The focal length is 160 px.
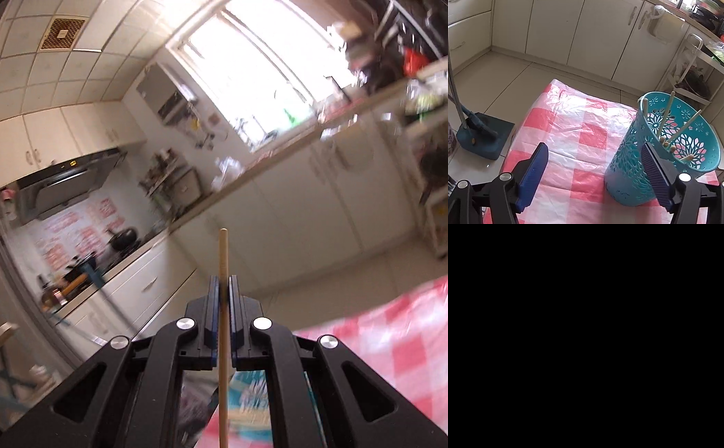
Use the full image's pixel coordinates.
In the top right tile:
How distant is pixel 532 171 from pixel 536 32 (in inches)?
48.67

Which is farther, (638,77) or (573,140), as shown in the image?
(638,77)

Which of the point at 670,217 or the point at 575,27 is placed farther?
the point at 575,27

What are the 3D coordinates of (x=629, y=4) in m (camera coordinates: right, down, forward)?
(0.281, -0.703, 0.852)

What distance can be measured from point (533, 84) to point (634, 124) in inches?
40.54

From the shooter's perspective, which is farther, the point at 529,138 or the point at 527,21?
the point at 527,21

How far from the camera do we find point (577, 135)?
1.040 feet

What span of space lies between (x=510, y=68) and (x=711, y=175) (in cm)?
136.1

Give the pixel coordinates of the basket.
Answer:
(662, 155)

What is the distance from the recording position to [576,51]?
115.0 centimetres

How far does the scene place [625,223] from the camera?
211 mm

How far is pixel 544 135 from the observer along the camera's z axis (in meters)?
0.29

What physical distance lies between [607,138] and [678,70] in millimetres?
983

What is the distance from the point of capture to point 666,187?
6.8 centimetres

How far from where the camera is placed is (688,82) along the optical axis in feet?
3.15

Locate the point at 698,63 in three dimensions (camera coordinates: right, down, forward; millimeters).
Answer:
(864, -361, 968)

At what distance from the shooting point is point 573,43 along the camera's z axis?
1.11 meters

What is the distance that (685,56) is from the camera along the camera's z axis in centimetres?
90.2
